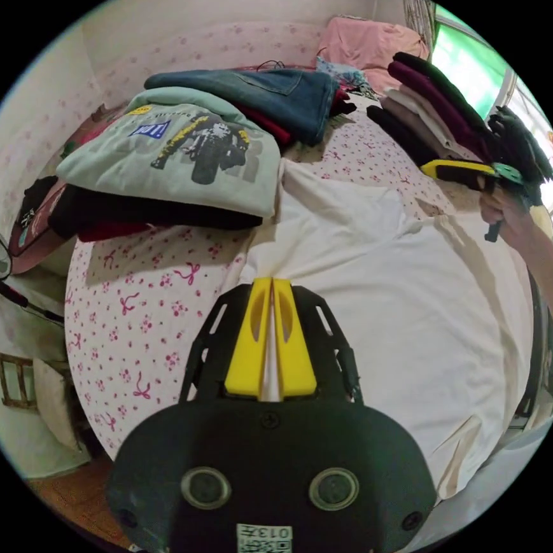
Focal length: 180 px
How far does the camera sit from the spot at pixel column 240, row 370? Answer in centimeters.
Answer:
The spot at pixel column 240, row 370 sits about 6.4 cm away.
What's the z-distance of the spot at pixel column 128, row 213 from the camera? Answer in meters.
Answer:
It's roughly 0.121 m from the lens.
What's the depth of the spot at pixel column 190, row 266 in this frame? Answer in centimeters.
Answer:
Somewhere near 16.7 cm.
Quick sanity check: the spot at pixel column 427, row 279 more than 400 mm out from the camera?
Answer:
No
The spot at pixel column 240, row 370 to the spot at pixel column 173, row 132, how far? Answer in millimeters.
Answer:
Around 182 mm, point to point.
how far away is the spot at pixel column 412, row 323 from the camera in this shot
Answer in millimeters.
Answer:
Somewhere near 149 mm.
